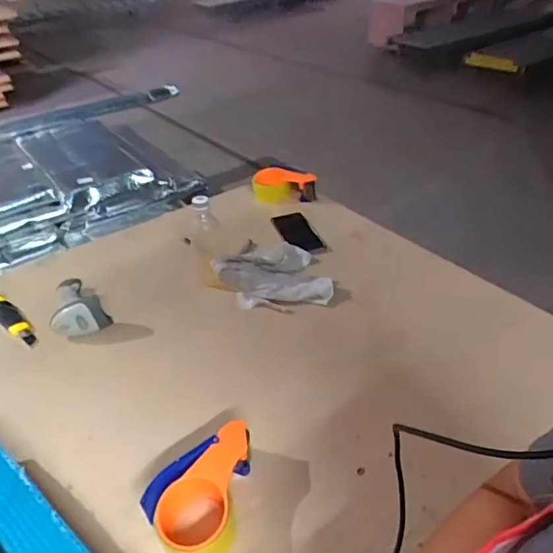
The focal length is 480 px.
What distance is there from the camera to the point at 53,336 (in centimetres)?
83.8

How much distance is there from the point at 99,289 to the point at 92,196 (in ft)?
3.979

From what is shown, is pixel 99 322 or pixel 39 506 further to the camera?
pixel 99 322

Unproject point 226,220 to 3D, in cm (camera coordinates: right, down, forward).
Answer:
(-11.3, -12.5, 108.6)

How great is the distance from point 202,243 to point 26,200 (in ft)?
4.027

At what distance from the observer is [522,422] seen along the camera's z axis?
635mm

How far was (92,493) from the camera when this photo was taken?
1.991 ft

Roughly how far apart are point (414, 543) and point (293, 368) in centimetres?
30.0

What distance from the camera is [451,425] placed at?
0.653 meters

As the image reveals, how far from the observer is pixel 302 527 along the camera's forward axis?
1.849ft

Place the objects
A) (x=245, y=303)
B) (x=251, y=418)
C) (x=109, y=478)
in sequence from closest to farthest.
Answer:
1. (x=109, y=478)
2. (x=251, y=418)
3. (x=245, y=303)

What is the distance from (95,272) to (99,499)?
1.630 ft

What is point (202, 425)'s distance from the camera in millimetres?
685

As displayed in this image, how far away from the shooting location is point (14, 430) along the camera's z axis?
0.686 m

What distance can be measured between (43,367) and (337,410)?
0.483 m

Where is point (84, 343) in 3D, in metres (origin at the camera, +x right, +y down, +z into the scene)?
(-0.329, 0.115, 0.829)

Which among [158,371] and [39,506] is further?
[158,371]

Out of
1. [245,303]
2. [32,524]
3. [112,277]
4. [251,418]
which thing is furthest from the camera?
[112,277]

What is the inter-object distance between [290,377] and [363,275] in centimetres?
26.8

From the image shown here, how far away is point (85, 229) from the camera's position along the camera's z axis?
7.019 feet

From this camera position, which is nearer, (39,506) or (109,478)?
(39,506)

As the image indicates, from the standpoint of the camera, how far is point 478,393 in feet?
2.279

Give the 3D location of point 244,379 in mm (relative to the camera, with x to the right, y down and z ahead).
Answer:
(-50, 160, 754)
